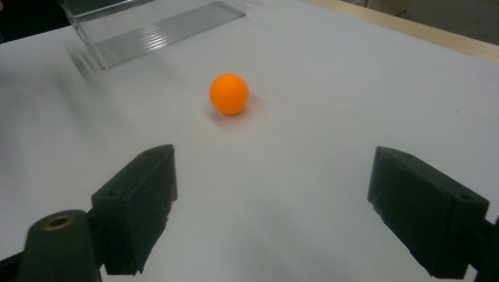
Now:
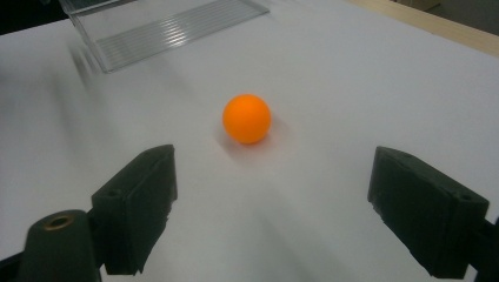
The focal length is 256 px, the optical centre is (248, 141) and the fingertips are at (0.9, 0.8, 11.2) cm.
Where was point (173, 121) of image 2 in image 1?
[167, 103]
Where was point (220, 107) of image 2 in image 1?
[207, 86]
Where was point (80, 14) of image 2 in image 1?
[83, 19]
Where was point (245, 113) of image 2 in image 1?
[227, 88]
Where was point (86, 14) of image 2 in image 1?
[87, 20]
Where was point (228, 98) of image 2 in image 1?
[214, 77]
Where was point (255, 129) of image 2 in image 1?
[236, 102]
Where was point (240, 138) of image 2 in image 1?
[224, 109]
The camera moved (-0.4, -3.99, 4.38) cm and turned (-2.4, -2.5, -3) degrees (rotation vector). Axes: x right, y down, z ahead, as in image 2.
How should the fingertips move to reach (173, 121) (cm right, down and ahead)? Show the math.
In image 1: (167, 103)
Lens distortion: small
Without the rotation = (167, 103) rotated by (2.4, 2.5, 3) degrees = (181, 89)
Shift in y = 89 - 121 = -32 px
Pixels from centre = 89 - 141 = -52 px
Depth = (focal length · move down - pixels from centre · move ahead) / shift = (256 · (-3.99) - (-52) · 4.38) / (-32) = (-1021.44 - (-227.76)) / (-32) = -793.68 / (-32) = 24.8 cm
Right of the camera = (x - centre x) · depth / focal length = (173 - 248) · 24.8 / 256 = -7.3 cm
Down from the camera = (y - centre y) · depth / focal length = (121 - 141) · 24.8 / 256 = -1.9 cm
From the fingertips = (right, down, depth) - fingertips = (-7.3, -1.9, 24.8) - (0.9, 0.8, 11.2) = (-8.2, -2.7, 13.6) cm
Between the fingers? no
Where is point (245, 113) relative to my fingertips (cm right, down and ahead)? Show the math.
In image 1: (227, 88)
Lens distortion: small
Without the rotation = (227, 88) rotated by (2.4, 2.5, 3) degrees = (241, 76)
Shift in y = 76 - 113 = -37 px
Pixels from centre = 76 - 141 = -65 px
Depth = (focal length · move down - pixels from centre · move ahead) / shift = (256 · (-3.99) - (-65) · 4.38) / (-37) = (-1021.44 - (-284.7)) / (-37) = -736.74 / (-37) = 19.9 cm
Right of the camera = (x - centre x) · depth / focal length = (245 - 248) · 19.9 / 256 = -0.2 cm
Down from the camera = (y - centre y) · depth / focal length = (113 - 141) · 19.9 / 256 = -2.2 cm
From the fingertips = (right, down, depth) - fingertips = (-0.2, -2.2, 19.9) - (0.9, 0.8, 11.2) = (-1.1, -3.0, 8.7) cm
Between the fingers? no
